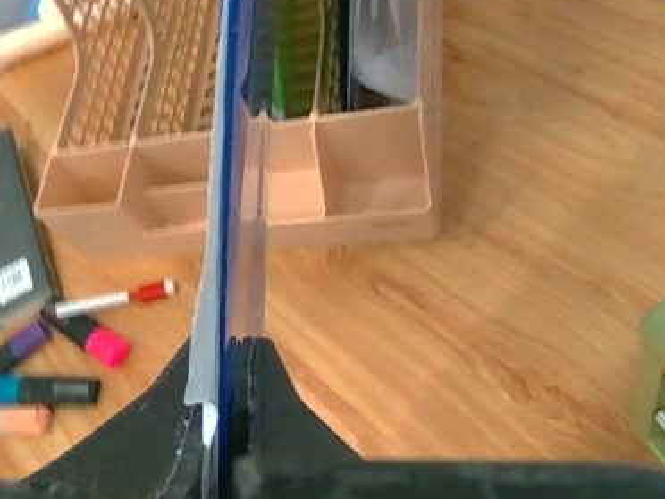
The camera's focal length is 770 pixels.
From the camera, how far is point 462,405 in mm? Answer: about 546 millimeters
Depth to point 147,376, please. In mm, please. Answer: about 627 millimeters
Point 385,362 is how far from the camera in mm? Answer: about 578 millimeters
